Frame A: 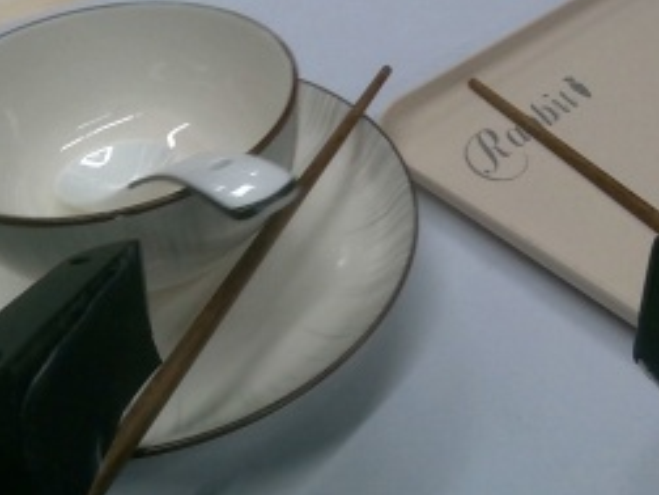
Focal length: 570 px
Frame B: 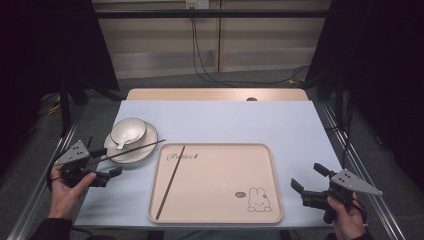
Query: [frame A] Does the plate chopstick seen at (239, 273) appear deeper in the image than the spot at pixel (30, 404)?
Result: yes
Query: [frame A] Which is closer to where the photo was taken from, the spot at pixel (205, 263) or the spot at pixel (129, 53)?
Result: the spot at pixel (205, 263)
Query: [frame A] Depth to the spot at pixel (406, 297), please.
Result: 0.211 meters
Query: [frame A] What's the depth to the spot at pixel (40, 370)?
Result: 0.065 meters
